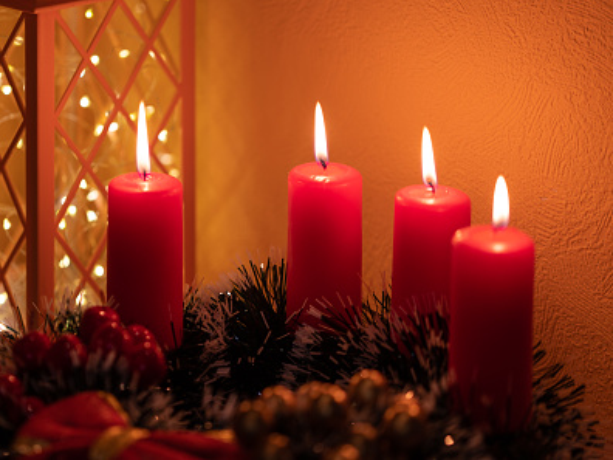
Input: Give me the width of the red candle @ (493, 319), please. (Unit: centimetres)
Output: Approximately 4.3 cm
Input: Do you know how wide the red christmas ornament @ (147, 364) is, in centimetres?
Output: Approximately 2.4 cm
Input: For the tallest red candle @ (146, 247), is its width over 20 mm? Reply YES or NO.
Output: YES
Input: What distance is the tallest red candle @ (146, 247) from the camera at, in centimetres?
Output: Approximately 95.5 cm
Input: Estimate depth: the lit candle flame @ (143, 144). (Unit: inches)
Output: Approximately 38.5 in
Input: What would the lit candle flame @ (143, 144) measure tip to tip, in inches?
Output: Approximately 1.8 in
